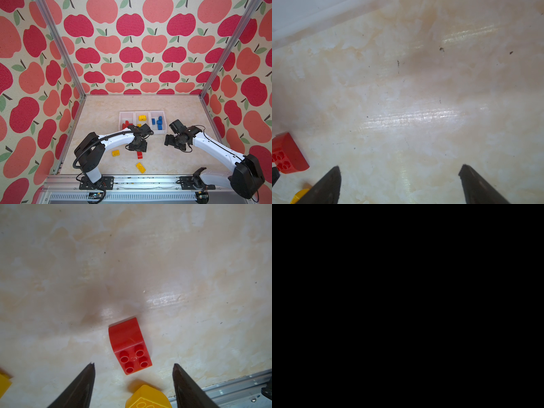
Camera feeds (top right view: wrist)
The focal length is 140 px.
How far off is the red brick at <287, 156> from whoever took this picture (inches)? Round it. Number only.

8

